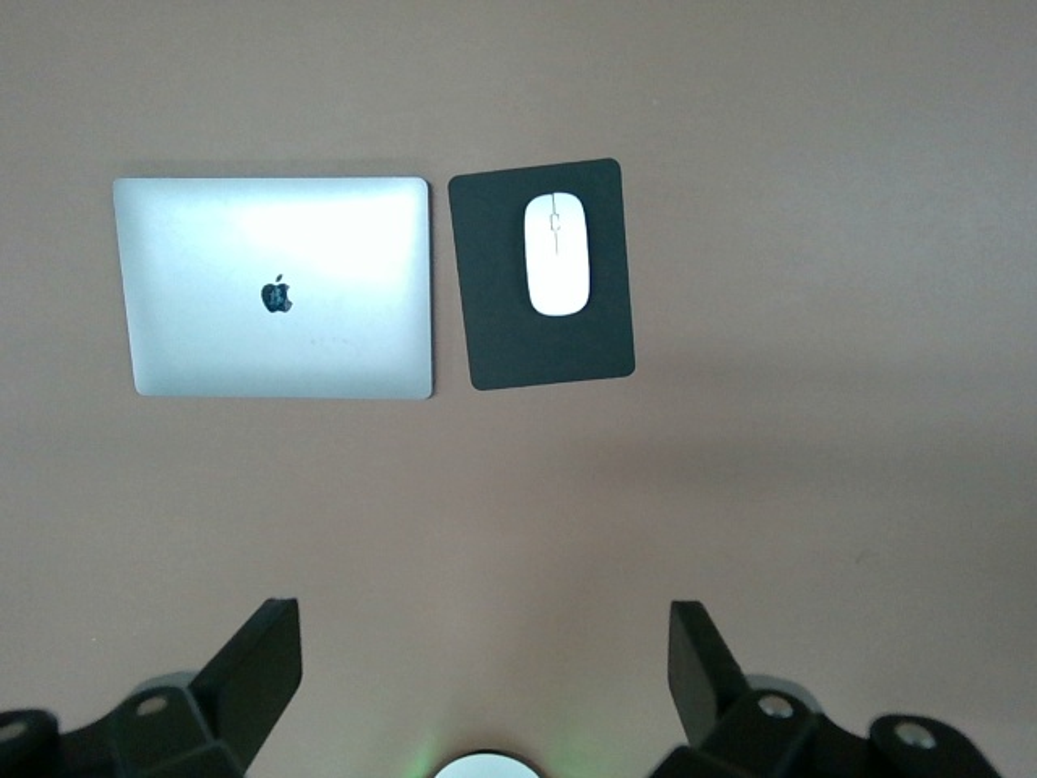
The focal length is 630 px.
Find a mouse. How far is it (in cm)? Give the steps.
Location: (556, 219)
Opposite edges: (557, 193), (557, 315)
Span in the image = 315 - 193 = 122 px
Actual span ~ 11.3 cm
Depth = focal length * actual span / span in the image = 630 * 11.3 / 122 = 58.4 cm
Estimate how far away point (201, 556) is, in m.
0.676
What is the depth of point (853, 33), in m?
0.566
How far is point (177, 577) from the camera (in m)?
0.682
